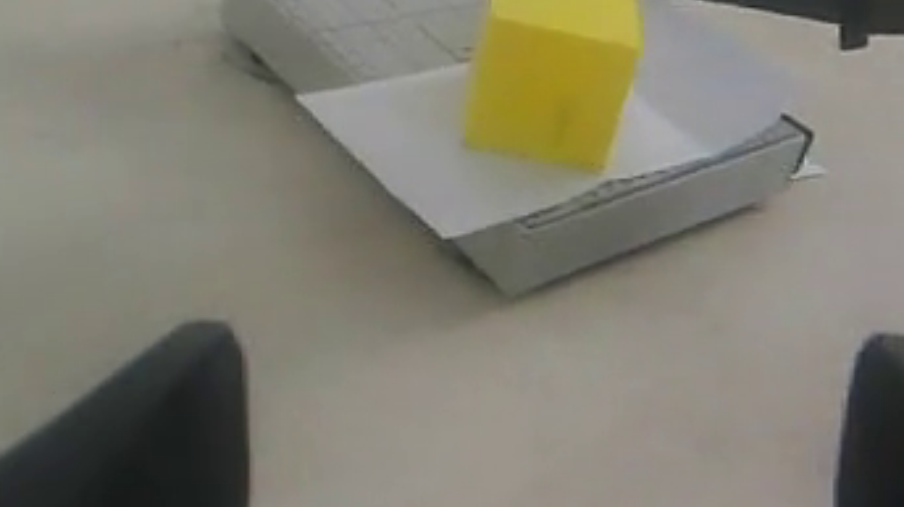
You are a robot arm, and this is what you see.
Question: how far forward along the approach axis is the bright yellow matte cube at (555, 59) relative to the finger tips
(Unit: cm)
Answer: roughly 36.6 centimeters

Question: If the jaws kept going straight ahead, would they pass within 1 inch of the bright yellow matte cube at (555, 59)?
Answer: nope

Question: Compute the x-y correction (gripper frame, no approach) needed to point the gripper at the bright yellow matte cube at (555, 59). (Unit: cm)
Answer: 0.7 centimeters right, 7.7 centimeters down

